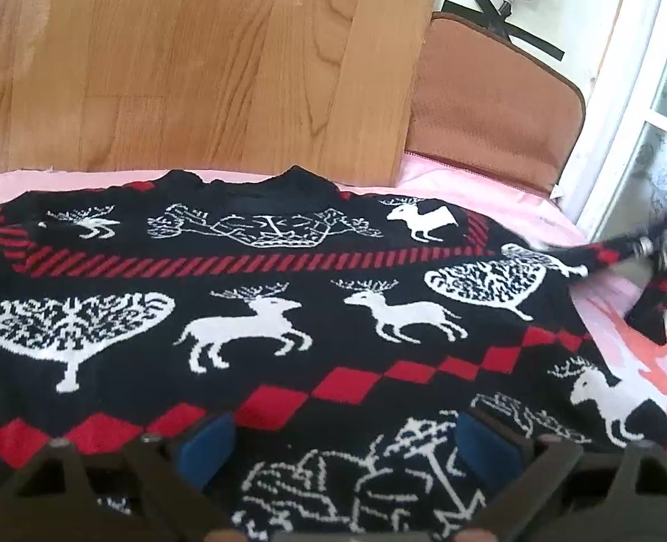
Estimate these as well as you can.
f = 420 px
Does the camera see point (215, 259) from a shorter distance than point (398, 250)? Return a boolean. True
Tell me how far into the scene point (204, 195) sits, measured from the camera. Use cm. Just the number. 31.6
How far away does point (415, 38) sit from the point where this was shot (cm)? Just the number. 42.5
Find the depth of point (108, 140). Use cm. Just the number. 37.5
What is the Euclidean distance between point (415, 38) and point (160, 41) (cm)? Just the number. 27.1
